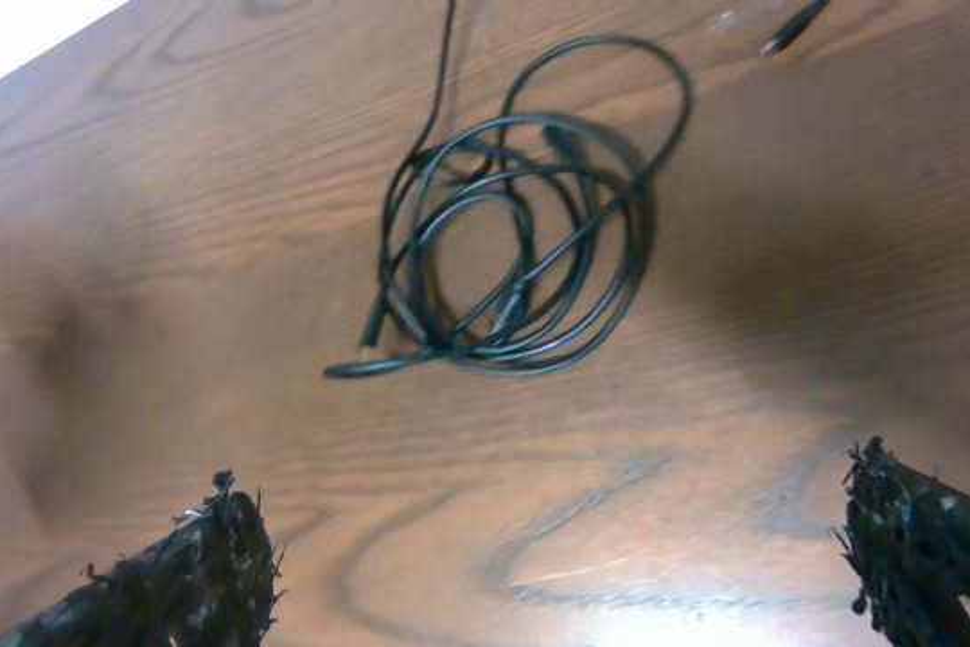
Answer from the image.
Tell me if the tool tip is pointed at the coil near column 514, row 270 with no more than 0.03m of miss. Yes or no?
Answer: no
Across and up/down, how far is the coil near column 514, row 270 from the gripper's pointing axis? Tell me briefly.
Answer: It's 1.4cm left and 3.9cm down.
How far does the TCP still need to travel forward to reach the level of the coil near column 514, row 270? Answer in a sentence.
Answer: Projected onto the approach axis, the distance from the fingertips to the coil near column 514, row 270 comes to 23.8cm.
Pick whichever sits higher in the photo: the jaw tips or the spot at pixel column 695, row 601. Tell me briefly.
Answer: The jaw tips are higher in the photo.
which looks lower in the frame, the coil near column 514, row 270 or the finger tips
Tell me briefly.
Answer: In the frame, the finger tips appear lower than the coil near column 514, row 270.
